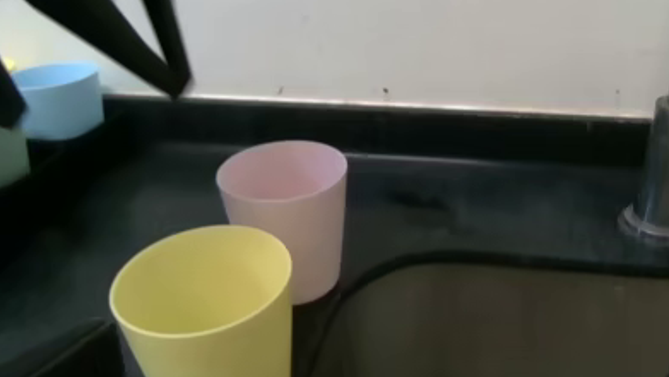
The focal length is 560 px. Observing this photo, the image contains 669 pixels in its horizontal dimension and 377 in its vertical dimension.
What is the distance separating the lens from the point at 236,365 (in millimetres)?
236

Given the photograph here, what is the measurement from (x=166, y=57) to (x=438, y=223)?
25.5 cm

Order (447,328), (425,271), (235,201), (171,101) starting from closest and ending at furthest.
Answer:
(235,201), (447,328), (425,271), (171,101)

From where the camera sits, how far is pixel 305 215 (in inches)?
12.45

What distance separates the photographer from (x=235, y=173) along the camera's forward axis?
0.349m

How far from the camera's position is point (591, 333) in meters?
0.338

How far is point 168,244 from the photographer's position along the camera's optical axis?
277 millimetres

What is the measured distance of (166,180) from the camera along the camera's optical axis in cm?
52.3

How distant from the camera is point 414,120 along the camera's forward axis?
19.82 inches

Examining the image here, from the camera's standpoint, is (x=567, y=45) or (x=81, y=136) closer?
(x=567, y=45)

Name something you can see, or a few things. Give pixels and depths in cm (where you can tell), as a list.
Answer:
- blue cup (64, 96): 50.1 cm
- steel sink (534, 348): 33.8 cm
- pink cup (283, 221): 31.4 cm
- yellow cup (204, 331)

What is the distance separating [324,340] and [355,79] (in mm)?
262

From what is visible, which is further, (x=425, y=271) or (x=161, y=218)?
(x=161, y=218)

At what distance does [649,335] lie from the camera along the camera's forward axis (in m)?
0.329

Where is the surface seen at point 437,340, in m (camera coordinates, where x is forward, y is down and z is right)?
(0.351, 0.095, 0.065)

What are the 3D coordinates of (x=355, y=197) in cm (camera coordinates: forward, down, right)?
(47.3, 0.8, 1.8)

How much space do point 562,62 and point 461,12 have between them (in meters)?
0.097

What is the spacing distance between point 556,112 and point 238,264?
1.079 feet
